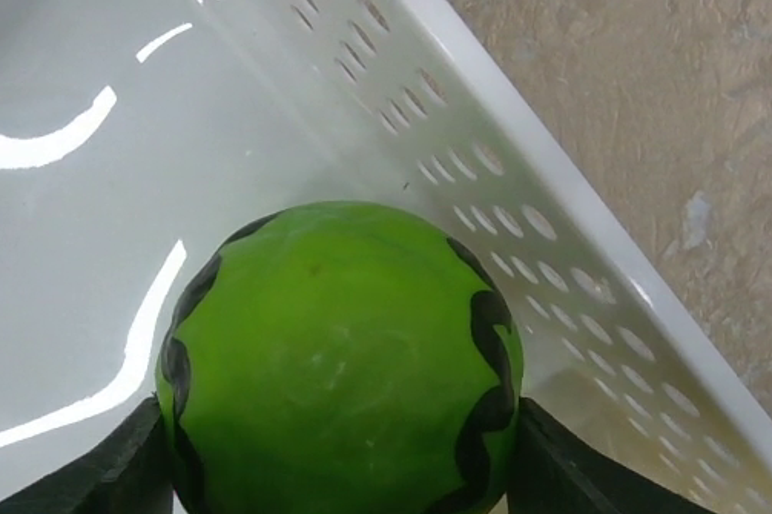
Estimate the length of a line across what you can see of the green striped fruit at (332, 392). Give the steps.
Physical size ≈ 6.5 cm
Edges: (158, 392), (517, 392)
Apparent size = 517 - 158 = 359 px
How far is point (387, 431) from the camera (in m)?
0.108
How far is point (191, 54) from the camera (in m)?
0.168
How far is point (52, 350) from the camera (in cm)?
17.9
